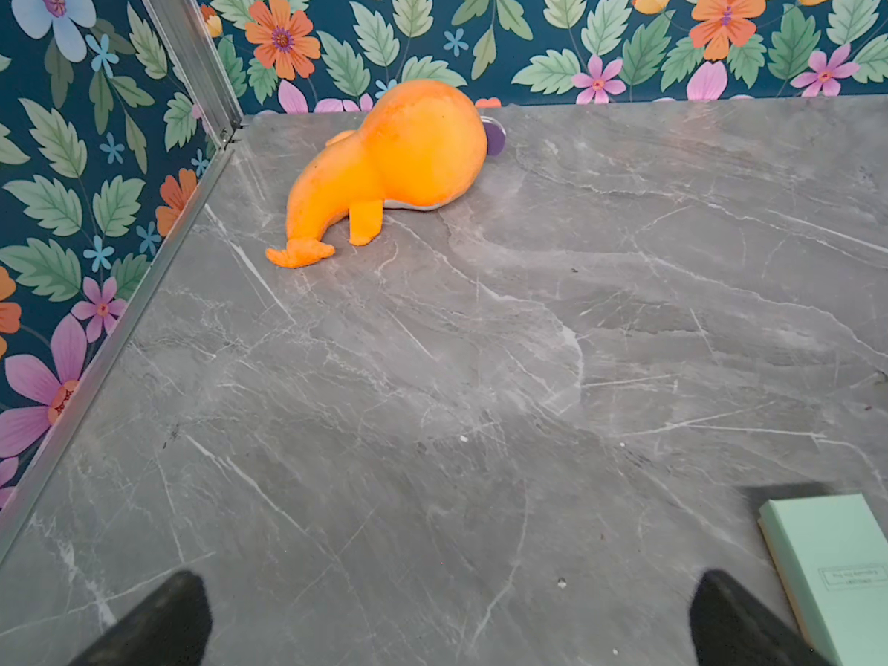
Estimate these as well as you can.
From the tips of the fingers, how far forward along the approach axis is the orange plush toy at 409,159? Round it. Close to 38 cm.
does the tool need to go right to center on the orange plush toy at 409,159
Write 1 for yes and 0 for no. 0
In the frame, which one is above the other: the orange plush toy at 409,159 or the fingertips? In the frame, the orange plush toy at 409,159 is above the fingertips.
